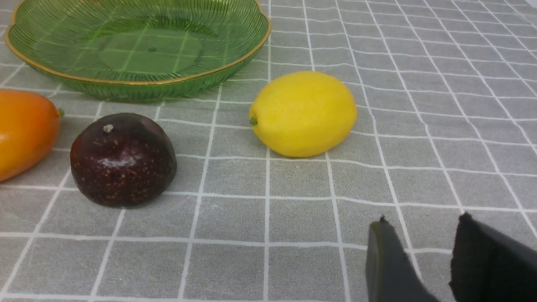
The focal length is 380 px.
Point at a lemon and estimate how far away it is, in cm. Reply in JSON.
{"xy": [303, 114], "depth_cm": 27.2}
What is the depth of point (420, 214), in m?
0.28
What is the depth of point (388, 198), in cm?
29.1
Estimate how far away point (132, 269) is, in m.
0.23
